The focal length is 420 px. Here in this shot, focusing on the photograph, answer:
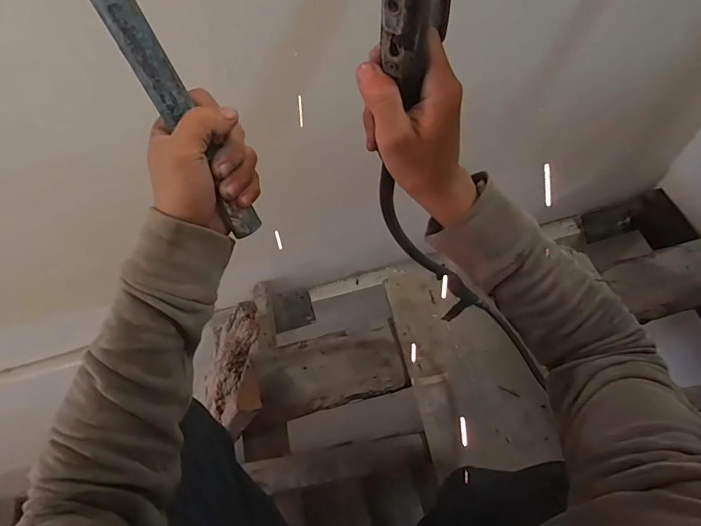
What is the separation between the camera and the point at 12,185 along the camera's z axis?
702mm

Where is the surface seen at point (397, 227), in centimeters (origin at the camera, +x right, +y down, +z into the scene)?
(5.7, -4.3, 51.6)

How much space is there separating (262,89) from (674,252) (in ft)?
2.854

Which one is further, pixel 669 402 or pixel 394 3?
pixel 669 402

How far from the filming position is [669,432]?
0.285 metres

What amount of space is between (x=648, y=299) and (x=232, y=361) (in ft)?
2.682

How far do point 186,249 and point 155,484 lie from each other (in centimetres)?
19.3

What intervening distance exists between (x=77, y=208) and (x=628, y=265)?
41.81 inches

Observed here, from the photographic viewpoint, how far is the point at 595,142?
35.16 inches

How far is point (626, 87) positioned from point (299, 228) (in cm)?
68.8

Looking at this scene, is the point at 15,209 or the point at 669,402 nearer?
the point at 669,402

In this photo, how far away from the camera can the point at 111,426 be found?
0.320m

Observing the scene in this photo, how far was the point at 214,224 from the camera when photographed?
362mm

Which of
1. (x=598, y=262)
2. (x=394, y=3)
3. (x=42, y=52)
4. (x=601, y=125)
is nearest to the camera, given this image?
(x=394, y=3)

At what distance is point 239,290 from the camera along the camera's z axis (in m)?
0.910

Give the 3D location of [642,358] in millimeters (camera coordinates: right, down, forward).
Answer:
(246, 80, 357)

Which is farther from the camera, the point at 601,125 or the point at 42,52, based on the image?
the point at 601,125

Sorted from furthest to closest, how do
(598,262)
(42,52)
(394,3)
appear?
(598,262) > (42,52) > (394,3)

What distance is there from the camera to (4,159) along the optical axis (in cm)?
68.9

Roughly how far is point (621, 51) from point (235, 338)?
0.832m

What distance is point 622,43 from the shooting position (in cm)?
74.1

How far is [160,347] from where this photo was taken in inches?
13.37

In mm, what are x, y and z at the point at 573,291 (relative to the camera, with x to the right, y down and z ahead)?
(196, 25, 373)
